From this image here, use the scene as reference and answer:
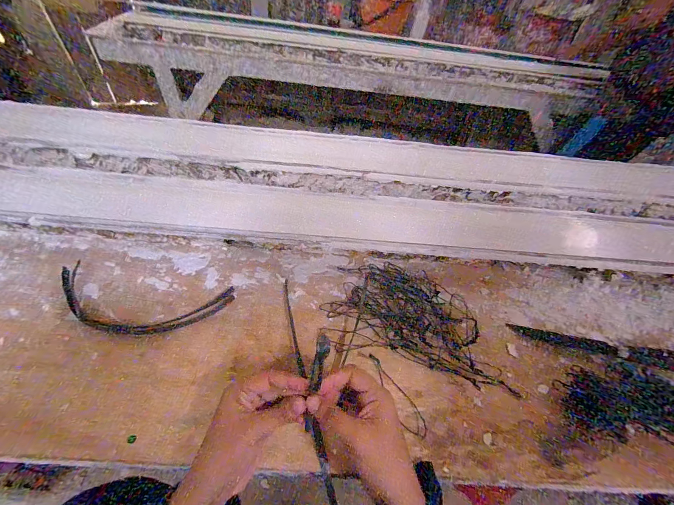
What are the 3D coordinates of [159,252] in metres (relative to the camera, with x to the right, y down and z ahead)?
(-0.281, 0.000, 0.467)

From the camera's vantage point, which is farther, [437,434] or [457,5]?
[457,5]

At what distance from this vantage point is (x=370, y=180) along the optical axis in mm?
594

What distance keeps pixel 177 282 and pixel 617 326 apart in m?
0.69

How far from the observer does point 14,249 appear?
0.45m

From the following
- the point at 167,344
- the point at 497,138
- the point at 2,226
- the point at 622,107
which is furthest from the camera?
the point at 497,138

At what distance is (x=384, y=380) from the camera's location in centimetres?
37.3

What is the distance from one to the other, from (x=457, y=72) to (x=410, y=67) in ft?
0.70

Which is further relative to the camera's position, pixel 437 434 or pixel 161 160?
pixel 161 160

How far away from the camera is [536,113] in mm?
1331

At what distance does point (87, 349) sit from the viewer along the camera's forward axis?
14.32 inches

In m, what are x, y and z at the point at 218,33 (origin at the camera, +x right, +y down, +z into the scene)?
(-0.474, -0.879, 1.187)

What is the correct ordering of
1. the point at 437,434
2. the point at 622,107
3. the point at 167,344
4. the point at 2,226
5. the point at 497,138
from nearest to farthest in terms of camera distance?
1. the point at 437,434
2. the point at 167,344
3. the point at 2,226
4. the point at 622,107
5. the point at 497,138

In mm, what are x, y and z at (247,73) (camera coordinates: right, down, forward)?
(-383, -766, 1268)

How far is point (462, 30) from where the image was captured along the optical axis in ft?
4.93

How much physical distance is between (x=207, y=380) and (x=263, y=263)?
186 millimetres

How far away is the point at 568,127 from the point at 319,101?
1.08 meters

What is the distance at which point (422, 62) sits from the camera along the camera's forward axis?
4.210 feet

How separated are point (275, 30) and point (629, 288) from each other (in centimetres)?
140.3

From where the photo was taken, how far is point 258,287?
447 millimetres

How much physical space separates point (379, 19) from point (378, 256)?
5.274ft

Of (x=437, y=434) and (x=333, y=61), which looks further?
(x=333, y=61)

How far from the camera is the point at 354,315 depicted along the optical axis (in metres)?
0.43
